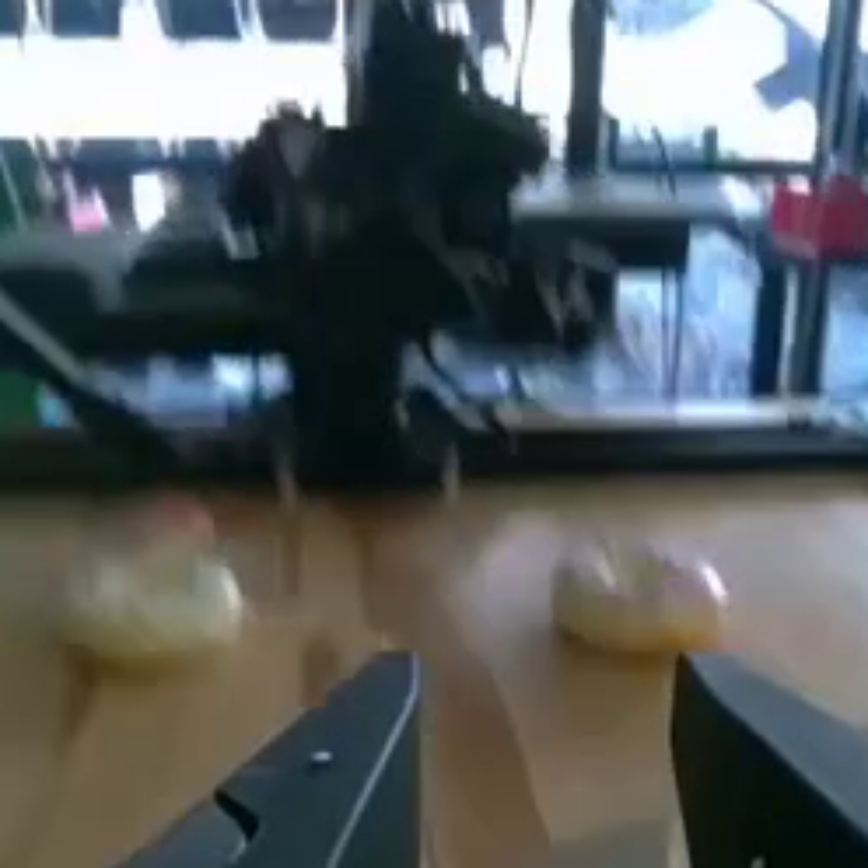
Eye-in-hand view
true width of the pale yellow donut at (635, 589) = 79 millimetres.
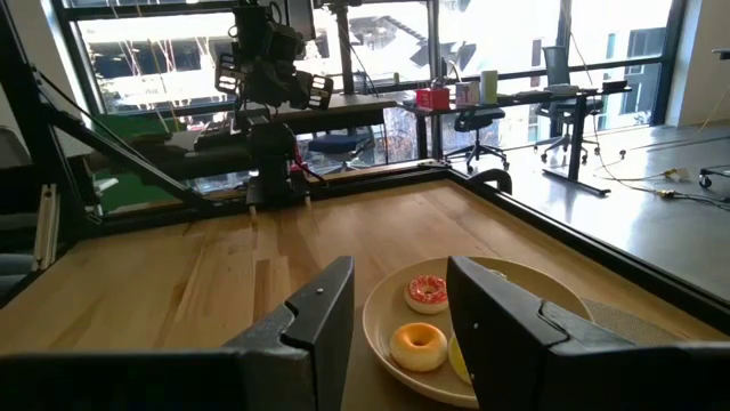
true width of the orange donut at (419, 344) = 46 millimetres.
